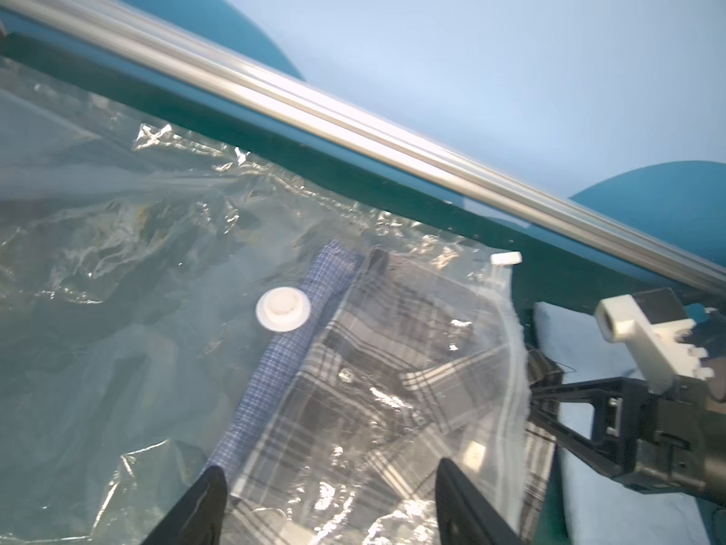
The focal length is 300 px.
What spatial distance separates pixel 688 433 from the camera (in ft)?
0.677

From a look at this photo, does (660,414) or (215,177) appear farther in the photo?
(215,177)

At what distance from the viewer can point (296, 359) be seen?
23.1 cm

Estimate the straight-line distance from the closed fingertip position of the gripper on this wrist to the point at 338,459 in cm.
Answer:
13.8

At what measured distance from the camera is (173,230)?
0.939 ft

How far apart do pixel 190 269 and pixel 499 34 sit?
0.385 metres

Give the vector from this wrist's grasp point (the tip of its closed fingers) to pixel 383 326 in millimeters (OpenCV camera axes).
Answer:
(25, -10, 155)

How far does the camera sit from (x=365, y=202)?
40.7cm

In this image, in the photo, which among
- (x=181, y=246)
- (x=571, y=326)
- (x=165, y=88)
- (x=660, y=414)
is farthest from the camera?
(x=571, y=326)

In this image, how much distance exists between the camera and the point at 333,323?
0.784 feet

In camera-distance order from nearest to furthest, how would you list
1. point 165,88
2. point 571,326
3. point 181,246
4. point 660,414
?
point 660,414
point 181,246
point 165,88
point 571,326

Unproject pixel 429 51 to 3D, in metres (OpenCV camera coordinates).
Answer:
(0.071, -0.229, 0.349)

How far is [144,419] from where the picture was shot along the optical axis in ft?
0.739

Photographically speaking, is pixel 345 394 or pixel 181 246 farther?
pixel 181 246

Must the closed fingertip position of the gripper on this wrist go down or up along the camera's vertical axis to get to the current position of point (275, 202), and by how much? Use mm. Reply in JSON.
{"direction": "up", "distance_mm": 128}

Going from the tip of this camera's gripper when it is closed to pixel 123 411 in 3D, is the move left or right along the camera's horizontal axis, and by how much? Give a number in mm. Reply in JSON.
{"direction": "left", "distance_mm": 181}

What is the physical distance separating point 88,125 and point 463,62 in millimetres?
411

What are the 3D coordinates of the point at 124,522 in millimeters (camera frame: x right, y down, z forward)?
(-172, 169, 199)

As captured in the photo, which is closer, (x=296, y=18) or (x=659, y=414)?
(x=659, y=414)

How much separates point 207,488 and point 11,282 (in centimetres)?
28.7

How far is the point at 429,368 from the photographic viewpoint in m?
0.243

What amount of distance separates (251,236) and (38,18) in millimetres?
287

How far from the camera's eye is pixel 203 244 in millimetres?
293

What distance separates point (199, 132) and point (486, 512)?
1.344ft

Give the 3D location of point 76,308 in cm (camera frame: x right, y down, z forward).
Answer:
(-24.1, 2.8, 23.0)

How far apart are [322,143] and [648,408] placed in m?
0.394

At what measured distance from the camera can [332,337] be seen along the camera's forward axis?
0.232 m
